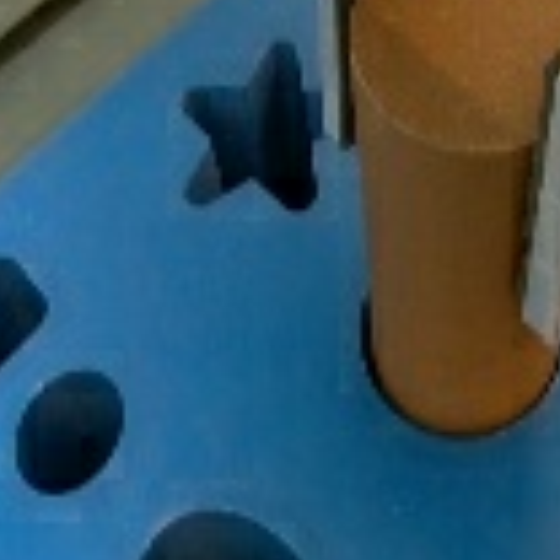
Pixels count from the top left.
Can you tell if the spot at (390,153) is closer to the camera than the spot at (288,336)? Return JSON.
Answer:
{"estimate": true}
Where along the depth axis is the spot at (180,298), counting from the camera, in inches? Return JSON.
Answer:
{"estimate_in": 7.5}
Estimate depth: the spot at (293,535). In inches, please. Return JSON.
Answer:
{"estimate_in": 6.2}
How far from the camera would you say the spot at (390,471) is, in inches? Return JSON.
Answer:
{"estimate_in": 6.3}
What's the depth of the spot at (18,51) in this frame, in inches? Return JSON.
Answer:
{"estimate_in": 12.6}
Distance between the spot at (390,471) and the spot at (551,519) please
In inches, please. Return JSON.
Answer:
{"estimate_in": 1.2}
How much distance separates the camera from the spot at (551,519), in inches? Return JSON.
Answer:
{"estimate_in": 5.9}
